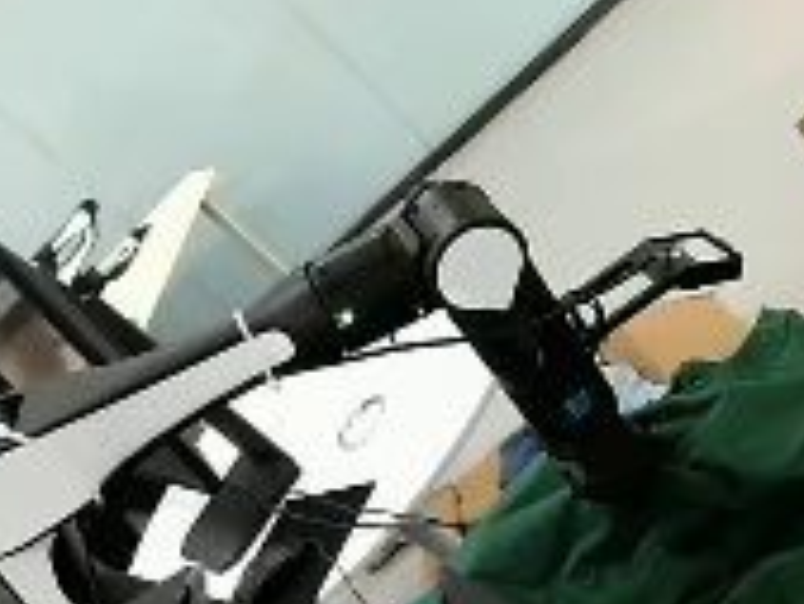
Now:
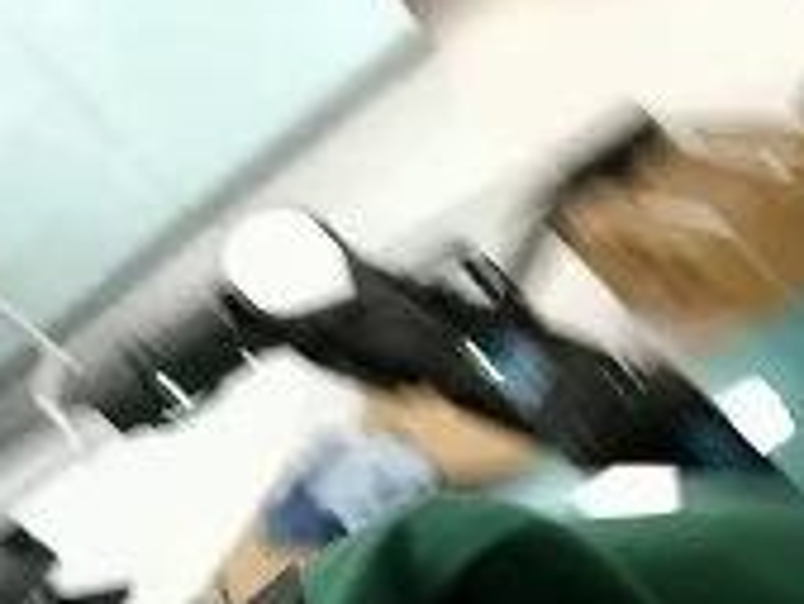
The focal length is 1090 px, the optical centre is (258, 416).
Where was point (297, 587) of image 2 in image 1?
on the gripper
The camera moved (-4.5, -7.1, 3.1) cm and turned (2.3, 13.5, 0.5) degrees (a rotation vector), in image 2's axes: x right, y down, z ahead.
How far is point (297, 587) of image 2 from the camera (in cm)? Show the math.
Same point in image 1: it moves with the camera, so can't triangulate
Depth by eye ~ 15.3 cm
